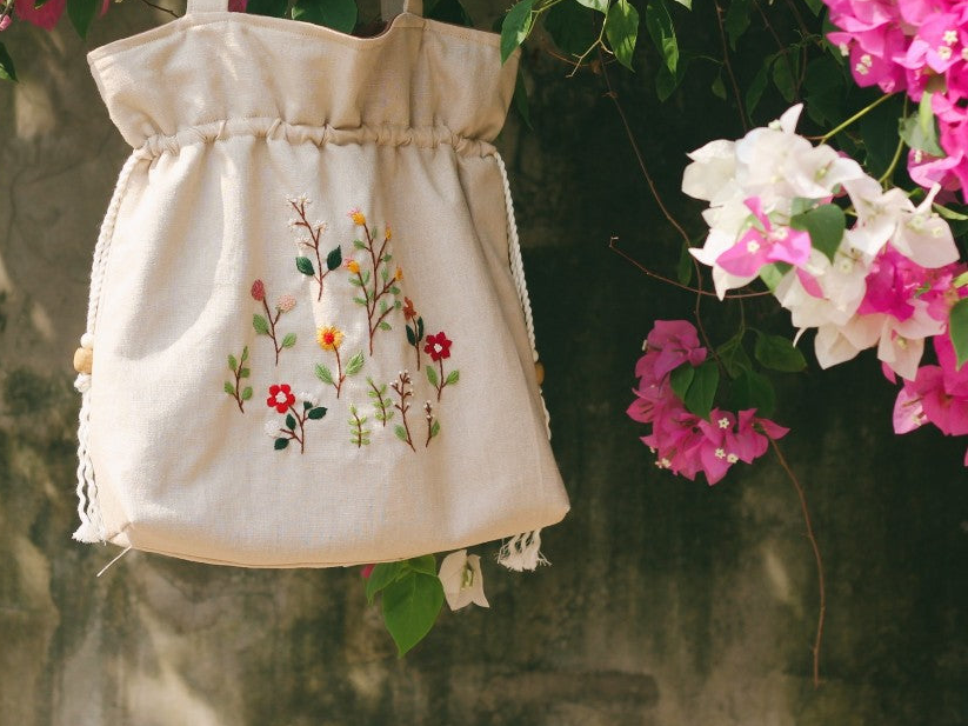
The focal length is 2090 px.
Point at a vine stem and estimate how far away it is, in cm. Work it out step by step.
Position in the image: (815, 560)
Edge pixels: (774, 443), (820, 685)
Size in pixels = √((820 - 774)² + (685 - 443)²) = 246 px
True size ≈ 19.0 cm
Depth = focal length · true size / size in pixels = 2090 · 19.0 / 246 = 161.4 cm
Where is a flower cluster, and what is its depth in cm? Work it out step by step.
Position in the image: (820, 246)
Edge pixels: (693, 152), (943, 327)
Size in pixels = √((943 - 693)² + (327 - 152)²) = 305 px
True size ≈ 16.8 cm
Depth = focal length · true size / size in pixels = 2090 · 16.8 / 305 = 115.1 cm
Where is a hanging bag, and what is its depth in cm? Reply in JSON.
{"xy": [311, 278], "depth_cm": 132.1}
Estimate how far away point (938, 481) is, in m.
1.596
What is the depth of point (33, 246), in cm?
173.3
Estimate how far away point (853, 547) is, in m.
1.602
